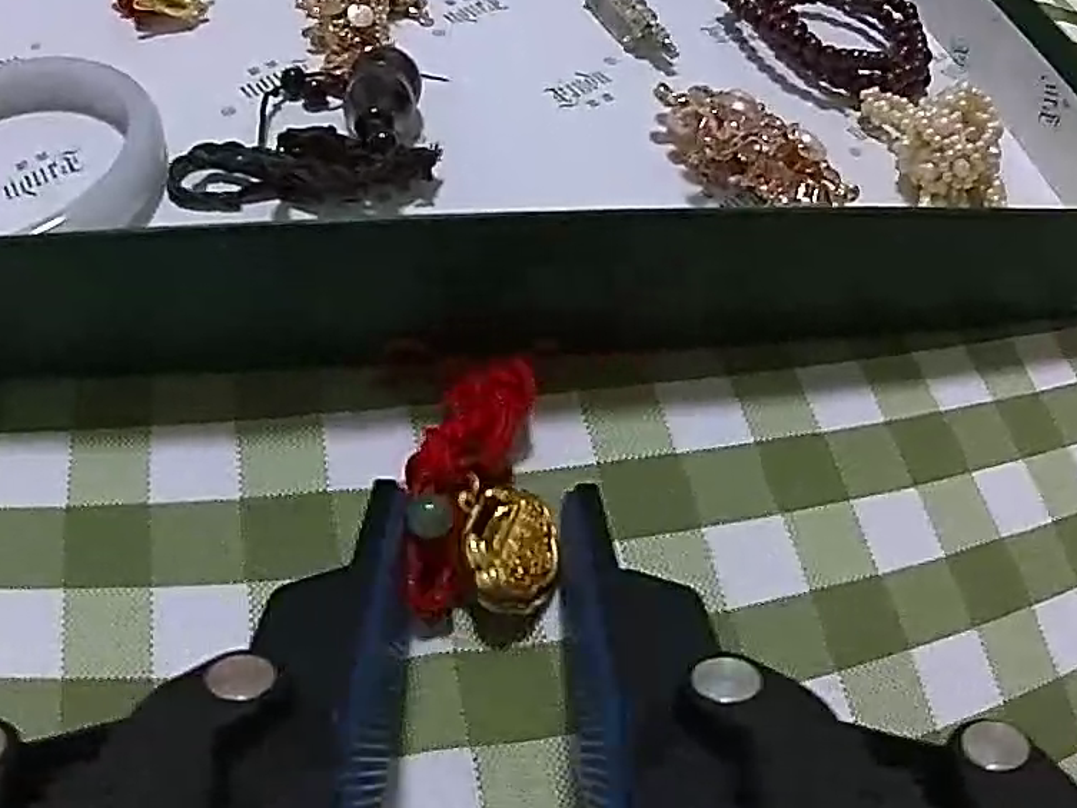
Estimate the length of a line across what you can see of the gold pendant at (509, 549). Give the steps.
Actual size ≈ 1.9 cm
Edge pixels: (509, 484), (509, 617)
Size in pixels = 617 - 484 = 133 px
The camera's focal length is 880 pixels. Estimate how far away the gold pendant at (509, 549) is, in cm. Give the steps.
Depth = focal length × actual size / size in pixels = 880 × 1.9 / 133 = 12.6 cm
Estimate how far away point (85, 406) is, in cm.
13.8
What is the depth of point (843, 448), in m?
0.147
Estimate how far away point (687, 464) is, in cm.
14.3
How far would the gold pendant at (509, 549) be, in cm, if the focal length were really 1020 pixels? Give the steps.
Depth = focal length × actual size / size in pixels = 1020 × 1.9 / 133 = 14.6 cm
